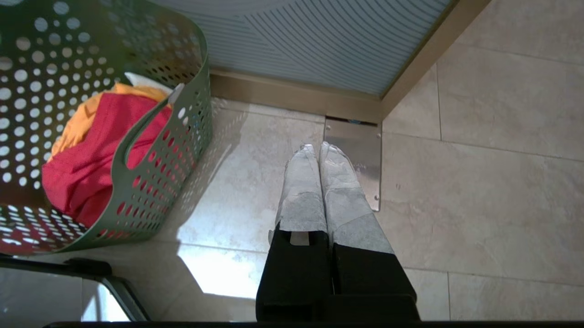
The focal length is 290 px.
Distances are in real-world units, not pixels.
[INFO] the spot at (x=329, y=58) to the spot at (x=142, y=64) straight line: 15.4 inches
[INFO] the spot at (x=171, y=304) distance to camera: 23.5 inches
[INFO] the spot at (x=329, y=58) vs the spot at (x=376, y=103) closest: The spot at (x=329, y=58)
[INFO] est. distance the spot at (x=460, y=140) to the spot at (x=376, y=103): 11.8 inches
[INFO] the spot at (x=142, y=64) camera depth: 24.4 inches
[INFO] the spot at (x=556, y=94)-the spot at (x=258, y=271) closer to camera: The spot at (x=258, y=271)
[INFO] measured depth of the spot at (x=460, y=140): 31.8 inches
